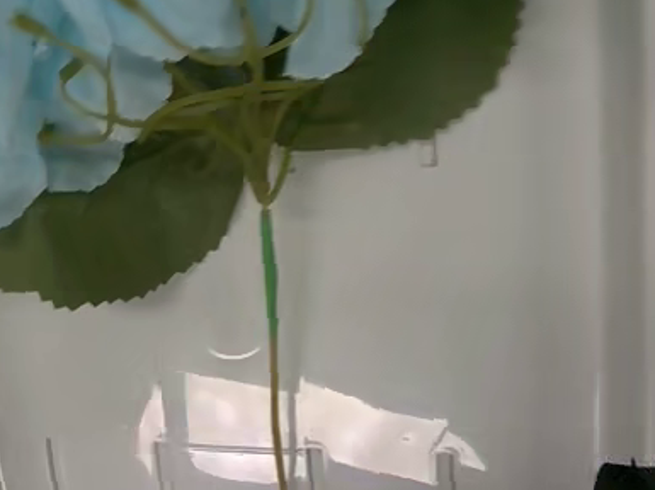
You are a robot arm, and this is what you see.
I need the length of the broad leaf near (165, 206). 82 mm
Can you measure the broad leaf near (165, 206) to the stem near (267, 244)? 37 mm
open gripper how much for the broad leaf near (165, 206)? 39 mm
